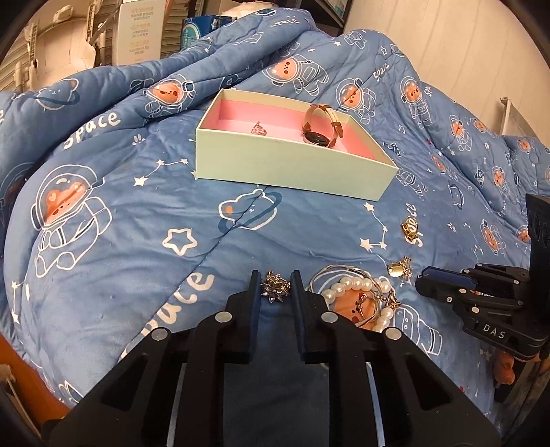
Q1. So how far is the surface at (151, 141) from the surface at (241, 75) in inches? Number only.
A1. 7.9

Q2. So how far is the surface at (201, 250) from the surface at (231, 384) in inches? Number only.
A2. 3.3

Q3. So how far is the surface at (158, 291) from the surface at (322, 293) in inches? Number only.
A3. 3.9

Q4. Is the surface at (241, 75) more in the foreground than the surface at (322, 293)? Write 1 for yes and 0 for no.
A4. 0

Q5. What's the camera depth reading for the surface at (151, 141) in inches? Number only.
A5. 7.7

